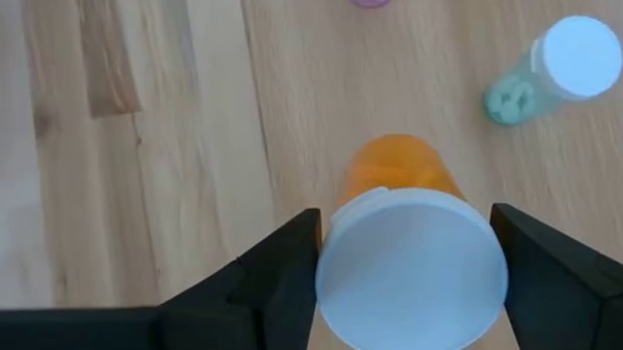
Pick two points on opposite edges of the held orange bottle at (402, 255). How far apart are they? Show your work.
Physical span ≈ 4.0 cm
Edges: (322, 314), (471, 205)
Span in the image = √((471 - 322)² + (314 - 205)²) = 185 px
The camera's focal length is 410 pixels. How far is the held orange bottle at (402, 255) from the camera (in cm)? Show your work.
Depth = focal length × physical span / span in the image = 410 × 4.0 / 185 = 8.9 cm
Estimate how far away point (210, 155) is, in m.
0.322
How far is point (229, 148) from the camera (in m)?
0.323
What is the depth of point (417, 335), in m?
0.091
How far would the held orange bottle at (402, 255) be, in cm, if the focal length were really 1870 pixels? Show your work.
Depth = focal length × physical span / span in the image = 1870 × 4.0 / 185 = 40.4 cm
